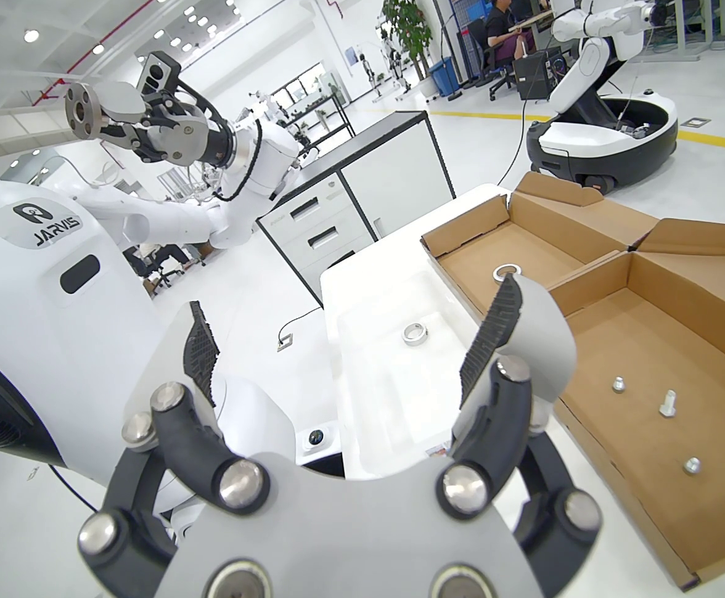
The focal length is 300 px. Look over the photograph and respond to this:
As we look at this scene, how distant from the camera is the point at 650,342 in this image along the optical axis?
0.370m

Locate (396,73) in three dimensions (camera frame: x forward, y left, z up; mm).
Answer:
(5063, -583, 4074)

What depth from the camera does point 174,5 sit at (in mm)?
4513

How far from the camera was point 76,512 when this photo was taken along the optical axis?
1866 mm

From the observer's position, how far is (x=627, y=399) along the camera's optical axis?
0.341 m

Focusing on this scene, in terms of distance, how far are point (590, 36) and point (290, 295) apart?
2.572 meters

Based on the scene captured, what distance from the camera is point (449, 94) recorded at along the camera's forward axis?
4.843m

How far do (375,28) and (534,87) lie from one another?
3.746 metres

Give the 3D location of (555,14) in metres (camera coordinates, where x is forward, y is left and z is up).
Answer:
(1.162, -0.857, 1.256)

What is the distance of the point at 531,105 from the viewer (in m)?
3.013

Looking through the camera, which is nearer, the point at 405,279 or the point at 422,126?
the point at 405,279

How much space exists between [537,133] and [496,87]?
292.2 cm

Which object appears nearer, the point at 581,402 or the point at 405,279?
the point at 581,402

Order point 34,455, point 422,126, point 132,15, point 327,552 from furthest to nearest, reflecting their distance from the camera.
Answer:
point 132,15
point 422,126
point 34,455
point 327,552

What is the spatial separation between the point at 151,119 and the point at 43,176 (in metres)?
7.275

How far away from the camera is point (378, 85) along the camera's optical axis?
5.404 m

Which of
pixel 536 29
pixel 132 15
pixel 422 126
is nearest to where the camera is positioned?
pixel 422 126

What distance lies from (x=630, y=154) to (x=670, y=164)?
386 millimetres

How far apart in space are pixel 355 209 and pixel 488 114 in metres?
3.373

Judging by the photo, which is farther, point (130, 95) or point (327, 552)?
point (130, 95)

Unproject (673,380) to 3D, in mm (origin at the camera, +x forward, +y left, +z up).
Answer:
(328, -362, -96)

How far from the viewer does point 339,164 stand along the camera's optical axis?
1.035m

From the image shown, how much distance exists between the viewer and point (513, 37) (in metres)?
3.292
